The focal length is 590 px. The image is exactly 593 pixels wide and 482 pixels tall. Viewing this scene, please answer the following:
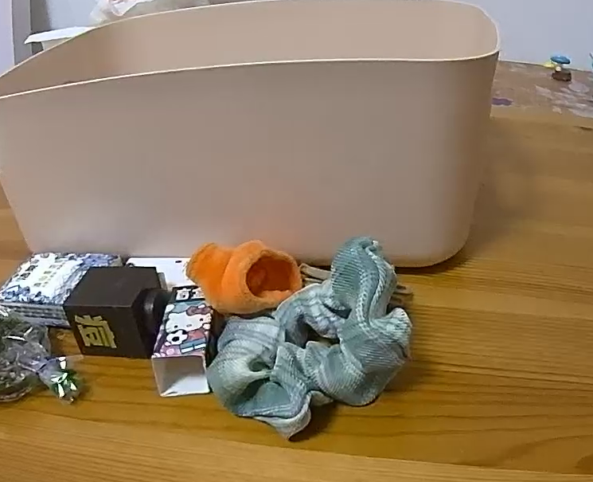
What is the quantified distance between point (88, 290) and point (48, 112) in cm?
9.5

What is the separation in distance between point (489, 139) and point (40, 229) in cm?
34.4

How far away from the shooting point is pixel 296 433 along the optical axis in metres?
0.216

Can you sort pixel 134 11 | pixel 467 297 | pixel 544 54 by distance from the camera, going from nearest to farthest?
pixel 467 297 → pixel 134 11 → pixel 544 54

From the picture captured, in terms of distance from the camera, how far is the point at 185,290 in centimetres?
27.8

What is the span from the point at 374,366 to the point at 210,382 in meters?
0.066

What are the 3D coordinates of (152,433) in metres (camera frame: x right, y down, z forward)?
(-0.062, 0.077, 0.235)

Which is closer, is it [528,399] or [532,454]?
[532,454]

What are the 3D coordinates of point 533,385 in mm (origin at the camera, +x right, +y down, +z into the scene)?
(101, 60, 234)

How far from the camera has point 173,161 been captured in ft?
0.949

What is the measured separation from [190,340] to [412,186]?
0.402ft

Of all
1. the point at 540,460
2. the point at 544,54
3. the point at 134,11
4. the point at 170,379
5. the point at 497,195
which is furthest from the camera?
the point at 544,54

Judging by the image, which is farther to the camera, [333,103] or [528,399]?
[333,103]

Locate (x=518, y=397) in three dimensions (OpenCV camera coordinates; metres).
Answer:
(0.092, 0.063, 0.230)

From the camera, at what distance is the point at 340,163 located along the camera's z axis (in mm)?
275

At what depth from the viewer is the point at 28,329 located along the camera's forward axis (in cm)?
27.8

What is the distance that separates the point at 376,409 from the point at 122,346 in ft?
0.405

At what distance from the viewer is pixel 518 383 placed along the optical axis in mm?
237

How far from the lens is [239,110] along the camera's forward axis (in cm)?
26.6

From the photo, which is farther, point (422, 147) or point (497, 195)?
point (497, 195)

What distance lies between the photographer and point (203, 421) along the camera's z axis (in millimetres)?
237

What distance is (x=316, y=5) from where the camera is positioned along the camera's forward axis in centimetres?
42.6

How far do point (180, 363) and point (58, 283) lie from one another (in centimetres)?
10.1
